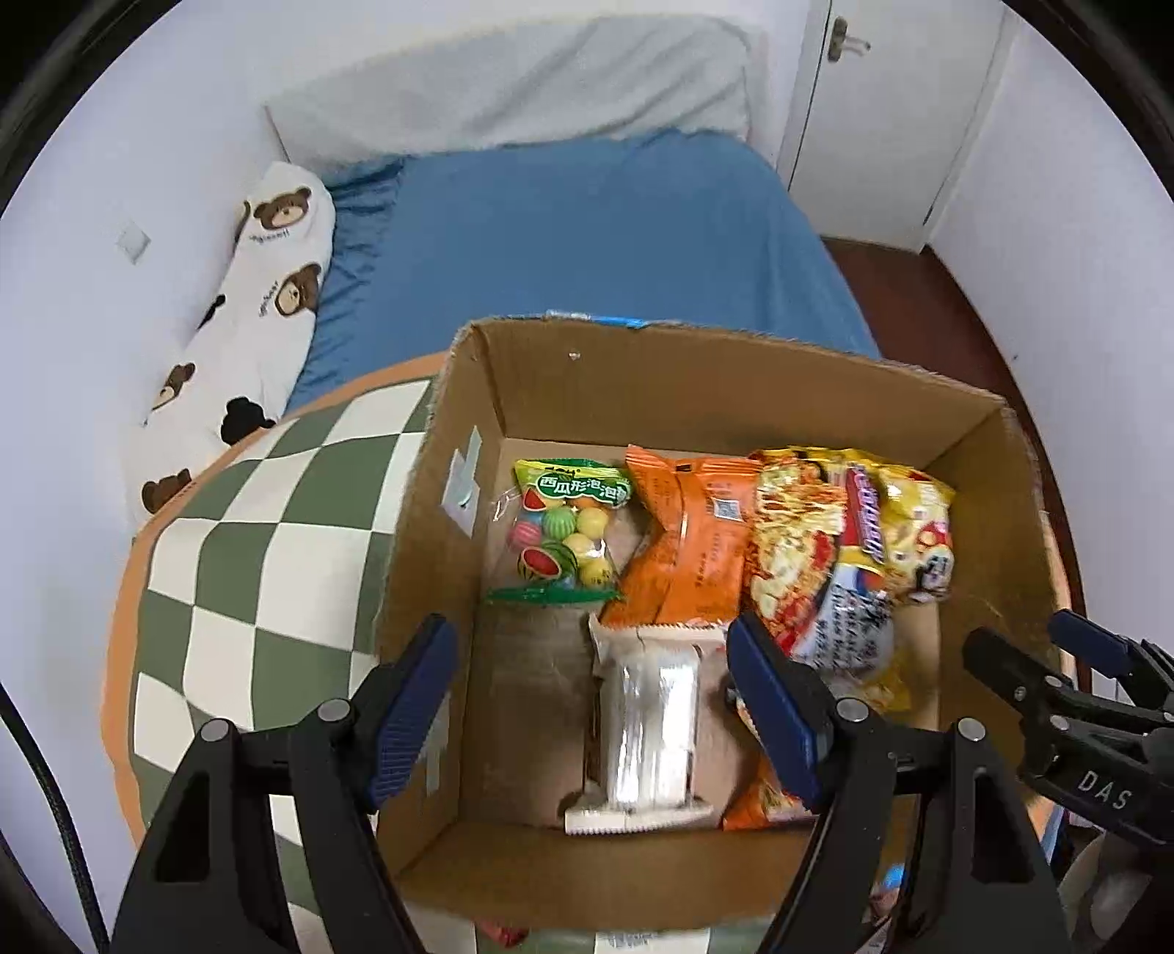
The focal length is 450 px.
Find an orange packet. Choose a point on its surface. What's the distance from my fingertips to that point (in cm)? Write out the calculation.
Where the fingertips would meet: pixel (588, 615), depth ~ 13.1 cm
Orange packet: pixel (689, 543), depth ~ 22.3 cm
Ahead = object depth - fingertip depth = 22.3 - 13.1 = 9.2 cm
Right of the fingertips ~ 5.1 cm
Down from the fingertips ~ -1.2 cm
Total distance = sqrt(ahead**2 + right**2 + down**2) = sqrt(9.2**2 + 5.1**2 + (-1.2)**2) = 10.6 cm
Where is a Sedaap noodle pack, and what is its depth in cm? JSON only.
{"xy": [814, 558], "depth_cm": 22.1}
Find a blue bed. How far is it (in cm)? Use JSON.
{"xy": [571, 241], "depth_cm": 83.2}
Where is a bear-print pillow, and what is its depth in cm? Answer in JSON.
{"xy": [250, 308], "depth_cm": 72.2}
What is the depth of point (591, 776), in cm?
20.5
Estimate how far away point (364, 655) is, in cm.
22.1
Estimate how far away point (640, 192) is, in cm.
88.6
